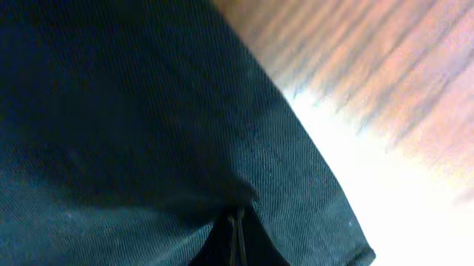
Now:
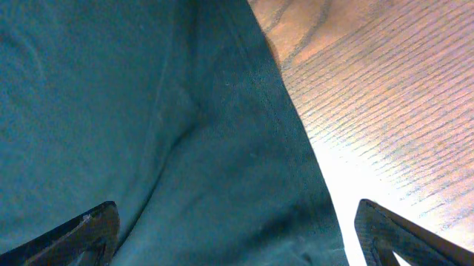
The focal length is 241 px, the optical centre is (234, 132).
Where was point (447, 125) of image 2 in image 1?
out of view
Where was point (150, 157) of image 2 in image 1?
out of view
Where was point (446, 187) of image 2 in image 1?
[423, 16]
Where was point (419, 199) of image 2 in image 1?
[374, 66]
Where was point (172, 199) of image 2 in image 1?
out of view
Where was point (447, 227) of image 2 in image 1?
[428, 108]
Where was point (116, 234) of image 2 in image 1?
on the gripper
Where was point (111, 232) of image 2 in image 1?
on the gripper
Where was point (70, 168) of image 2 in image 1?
out of view
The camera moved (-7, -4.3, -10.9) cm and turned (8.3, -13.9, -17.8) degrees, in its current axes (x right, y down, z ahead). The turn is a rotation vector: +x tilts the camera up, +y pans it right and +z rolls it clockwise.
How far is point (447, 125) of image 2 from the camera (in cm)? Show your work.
In image 1: out of view, so can't triangulate
Depth ~ 15.6 cm
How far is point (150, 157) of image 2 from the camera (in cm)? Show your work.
In image 1: out of view, so can't triangulate
Depth ~ 21.1 cm
